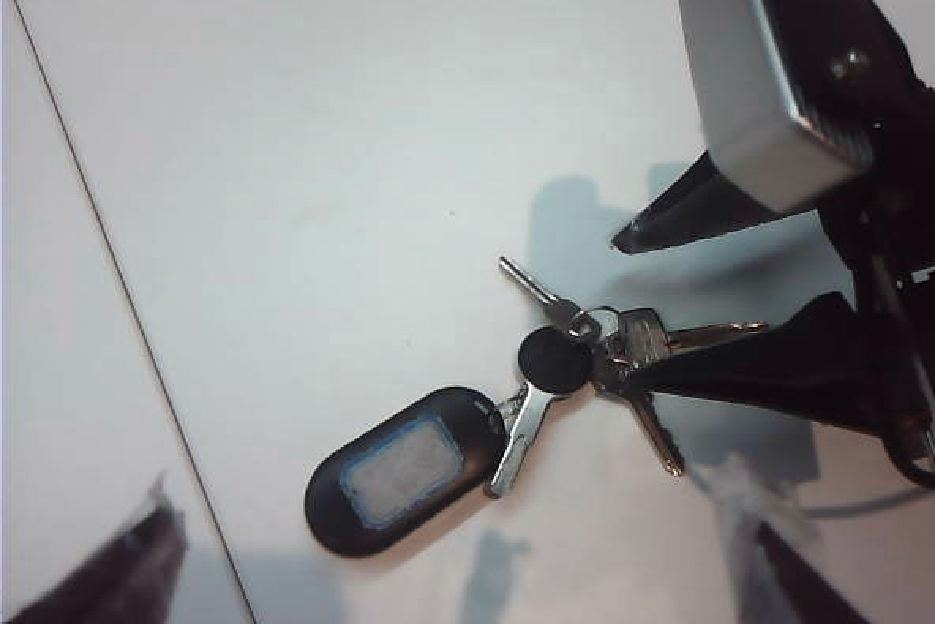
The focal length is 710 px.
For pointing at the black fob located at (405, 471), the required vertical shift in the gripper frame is down.
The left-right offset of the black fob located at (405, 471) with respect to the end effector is 2.8 cm left.
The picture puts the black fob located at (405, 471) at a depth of 23.2 cm.
